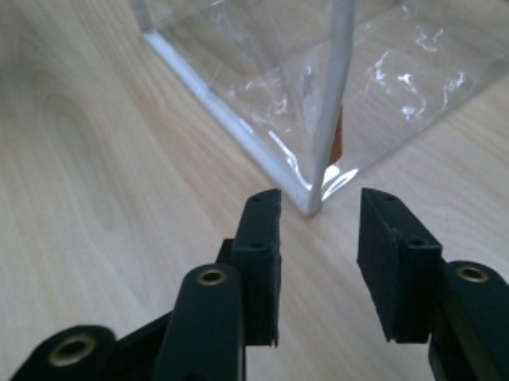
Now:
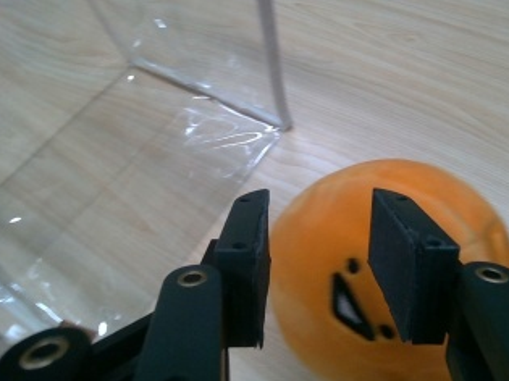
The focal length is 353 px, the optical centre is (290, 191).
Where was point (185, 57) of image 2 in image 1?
[442, 186]
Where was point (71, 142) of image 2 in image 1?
hidden
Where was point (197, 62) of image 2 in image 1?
[467, 207]
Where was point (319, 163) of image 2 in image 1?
out of view
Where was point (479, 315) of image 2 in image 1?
on the gripper
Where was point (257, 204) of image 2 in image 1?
on the gripper
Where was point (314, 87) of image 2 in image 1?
out of view
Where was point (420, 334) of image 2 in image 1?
on the gripper
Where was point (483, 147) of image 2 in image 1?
out of view
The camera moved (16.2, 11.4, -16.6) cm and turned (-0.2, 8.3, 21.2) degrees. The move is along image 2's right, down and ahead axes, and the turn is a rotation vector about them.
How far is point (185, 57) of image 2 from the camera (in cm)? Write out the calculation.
In image 1: (442, 186)
Lens distortion: small
Without the rotation = (442, 186) rotated by (0.2, -8.3, -21.2) degrees = (374, 142)
Shift in x = 374 - 185 = 189 px
Pixels from centre = 374 - 290 = 84 px
Depth = (focal length * move right - pixels from centre * move ahead) / shift = (353 * 16.2 - 84 * (-16.6)) / 189 = (5718.6 - (-1394.4)) / 189 = 7113 / 189 = 37.6 cm
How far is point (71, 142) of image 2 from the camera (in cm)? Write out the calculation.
In image 1: hidden, so can't triangulate
Depth by eye ~ 33.4 cm
